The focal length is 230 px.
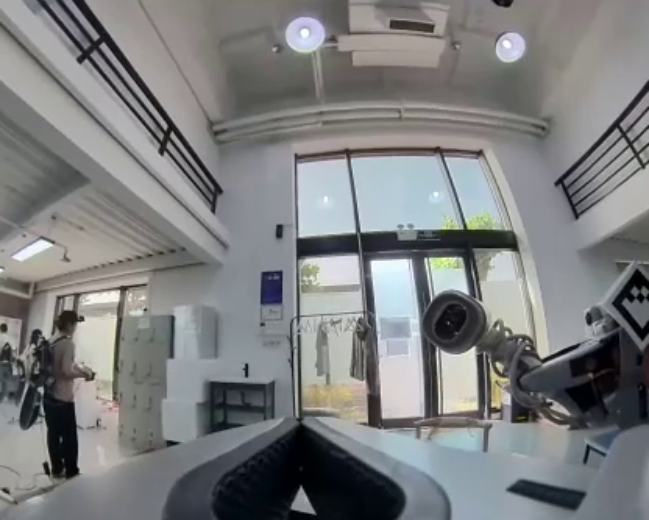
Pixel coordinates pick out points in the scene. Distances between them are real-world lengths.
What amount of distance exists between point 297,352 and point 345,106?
3.77 m

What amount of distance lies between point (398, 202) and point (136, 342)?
4.31m

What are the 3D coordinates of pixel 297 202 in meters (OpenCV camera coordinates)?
(-0.417, -0.912, 3.699)

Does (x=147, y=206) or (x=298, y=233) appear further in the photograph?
(x=298, y=233)

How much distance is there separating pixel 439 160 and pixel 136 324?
5.44 meters

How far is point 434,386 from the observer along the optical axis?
2.69 meters

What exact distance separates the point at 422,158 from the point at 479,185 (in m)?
1.11

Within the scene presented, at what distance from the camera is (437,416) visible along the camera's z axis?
8.331 feet

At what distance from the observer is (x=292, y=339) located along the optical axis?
2.78 meters

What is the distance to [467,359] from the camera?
9.171ft

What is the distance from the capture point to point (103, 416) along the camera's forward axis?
6.977 feet

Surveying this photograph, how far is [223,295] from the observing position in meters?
3.02

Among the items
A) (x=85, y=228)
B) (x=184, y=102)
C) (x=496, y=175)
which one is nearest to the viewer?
(x=85, y=228)

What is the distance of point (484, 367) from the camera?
2.70m

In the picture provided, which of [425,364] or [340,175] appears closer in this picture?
[425,364]

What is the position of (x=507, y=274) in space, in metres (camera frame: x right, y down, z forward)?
(2.836, 0.115, 3.234)

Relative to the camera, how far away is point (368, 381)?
249.3 centimetres

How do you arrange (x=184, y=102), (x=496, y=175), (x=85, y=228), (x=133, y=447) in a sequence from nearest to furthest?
(x=133, y=447)
(x=85, y=228)
(x=184, y=102)
(x=496, y=175)

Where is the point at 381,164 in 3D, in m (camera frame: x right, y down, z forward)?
(0.984, -1.649, 4.027)

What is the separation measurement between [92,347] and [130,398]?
2.09 metres

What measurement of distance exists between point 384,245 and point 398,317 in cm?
103.6

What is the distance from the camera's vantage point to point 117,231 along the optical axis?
2.46 meters
